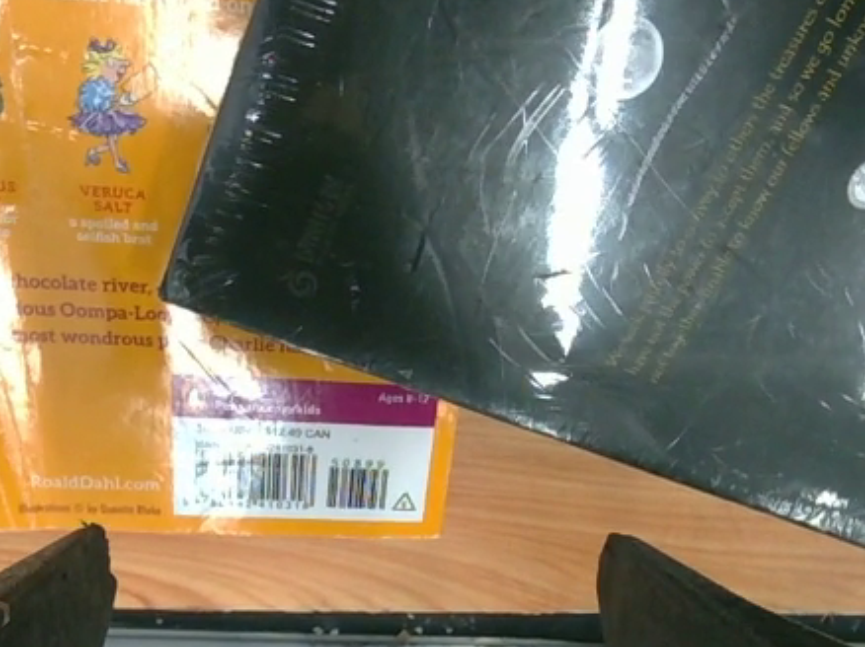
Tell me how much farther the gripper must advance to line up with the orange paperback at column 85, row 263.
roughly 65 mm
is the gripper right of the orange paperback at column 85, row 263
(Y/N)
Y
